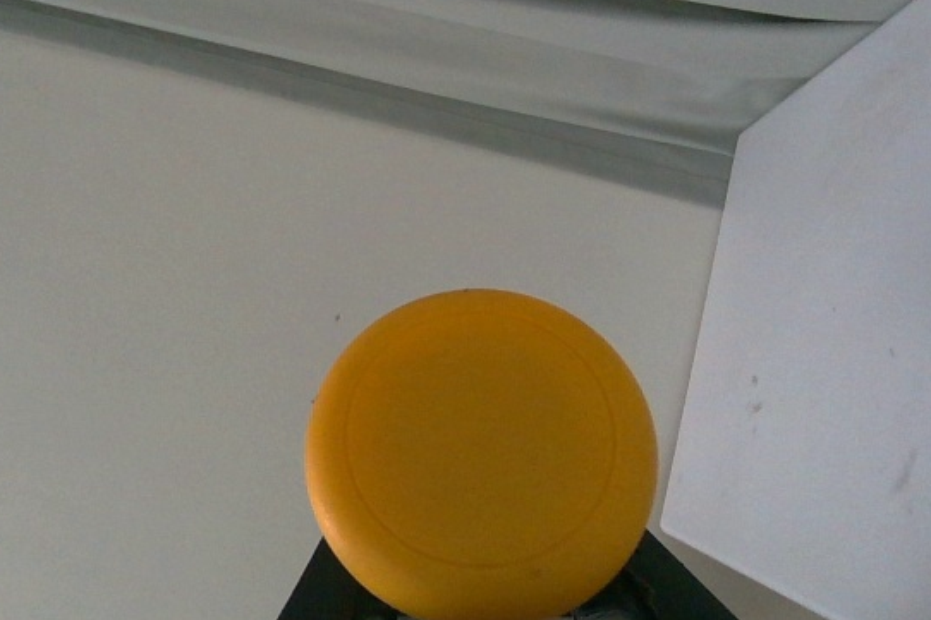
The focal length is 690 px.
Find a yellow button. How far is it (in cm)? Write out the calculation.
Position in the image: (481, 445)
Edges: (306, 459), (655, 459)
Apparent size = 655 − 306 = 349 px
Real size ≈ 3.5 cm
Depth = focal length × real size / apparent size = 690 × 3.5 / 349 = 6.9 cm
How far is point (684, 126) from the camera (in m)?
0.792
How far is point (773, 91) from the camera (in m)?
0.698
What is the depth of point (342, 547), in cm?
6.7
